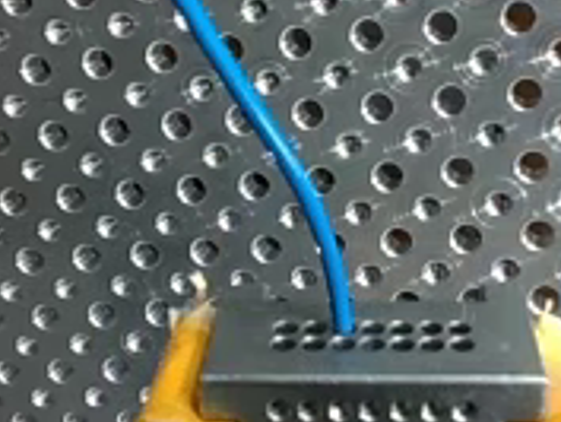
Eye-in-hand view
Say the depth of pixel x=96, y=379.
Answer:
0.322 m
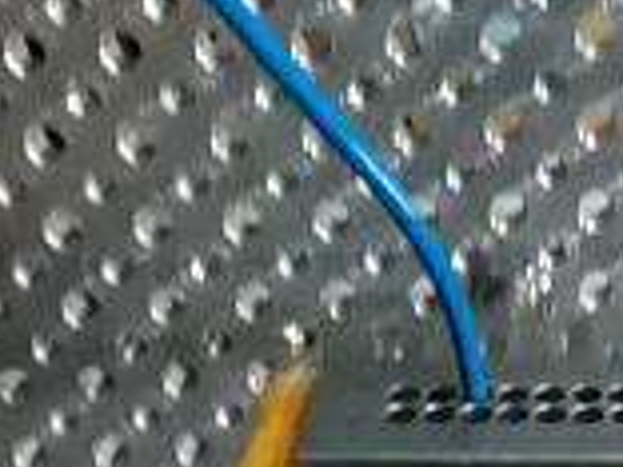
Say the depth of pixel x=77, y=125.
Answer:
0.273 m
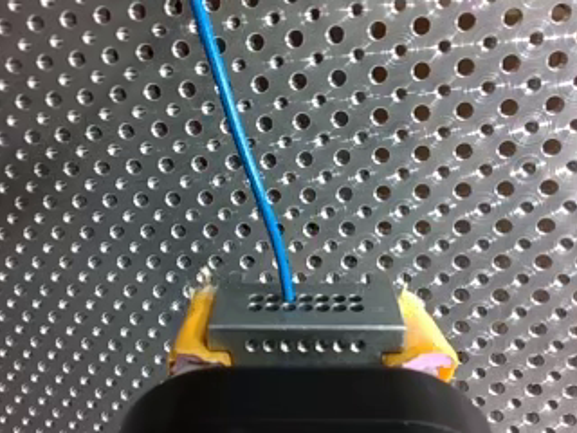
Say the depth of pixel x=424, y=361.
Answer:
0.111 m
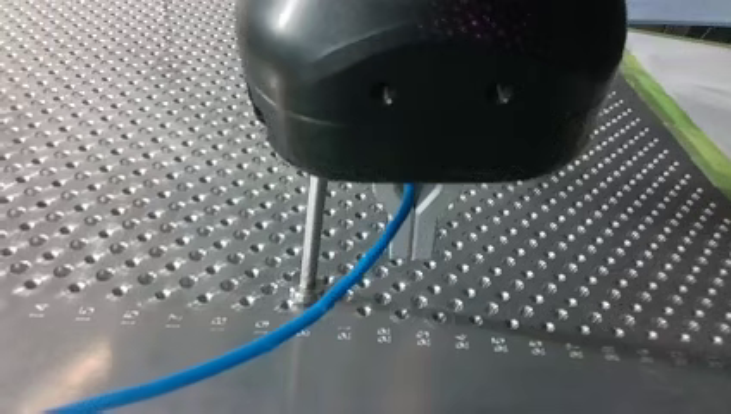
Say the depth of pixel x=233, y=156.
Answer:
0.362 m
